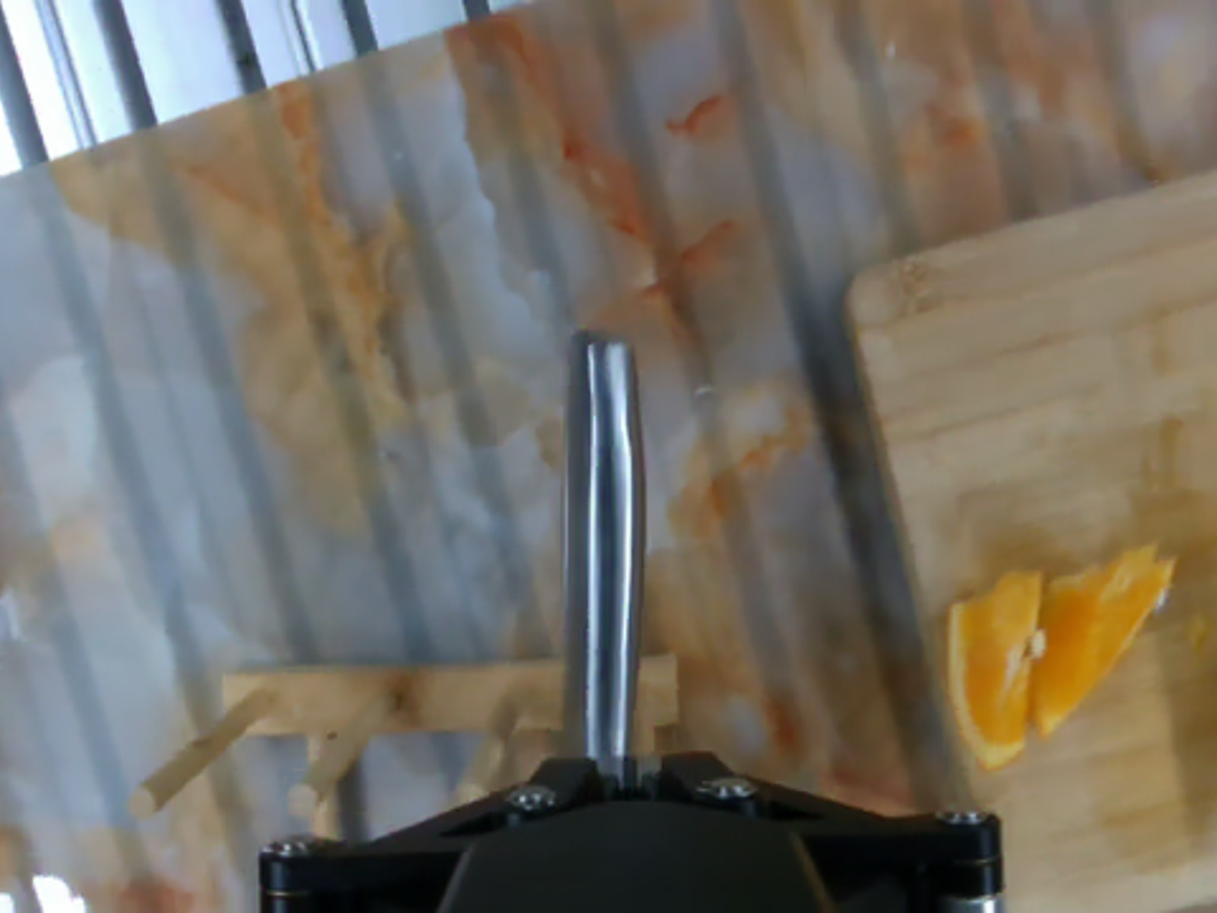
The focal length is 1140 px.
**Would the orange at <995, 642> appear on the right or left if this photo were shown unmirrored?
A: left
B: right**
B: right

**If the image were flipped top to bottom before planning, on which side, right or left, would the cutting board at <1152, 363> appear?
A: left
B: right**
B: right

